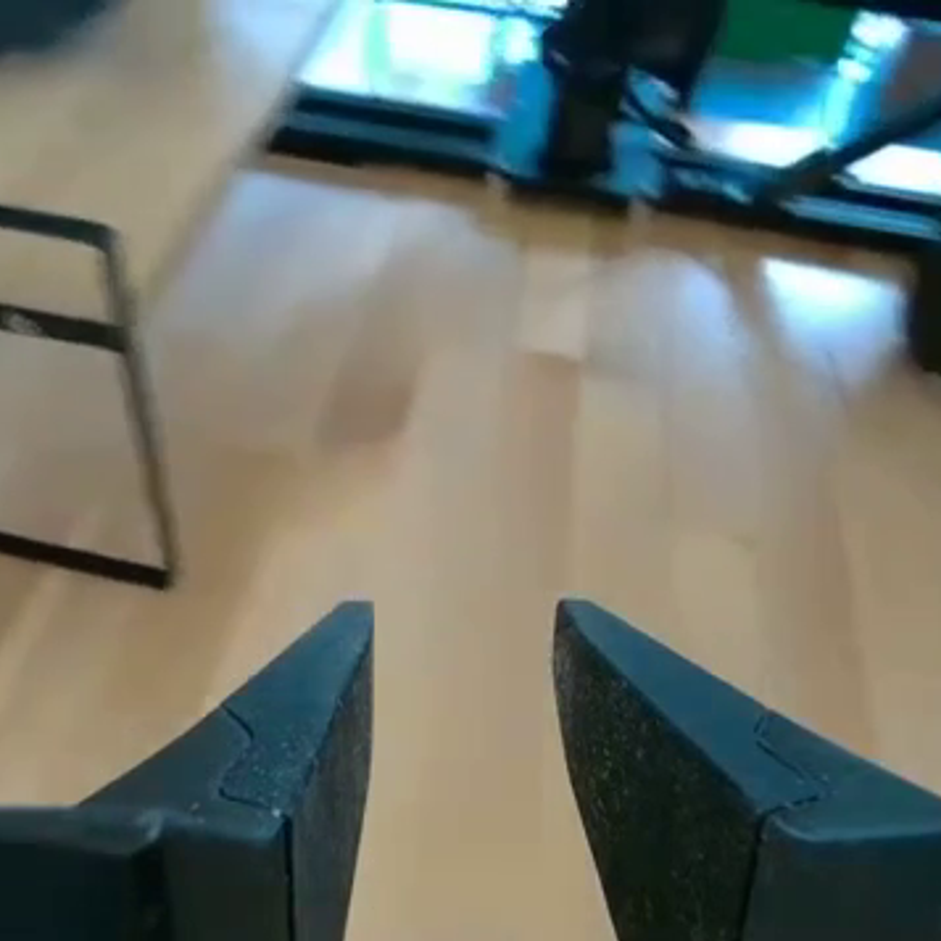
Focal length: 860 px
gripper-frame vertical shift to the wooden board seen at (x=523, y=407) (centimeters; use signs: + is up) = -7
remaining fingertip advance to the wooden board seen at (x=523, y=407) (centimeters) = 38
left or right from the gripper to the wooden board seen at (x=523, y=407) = right
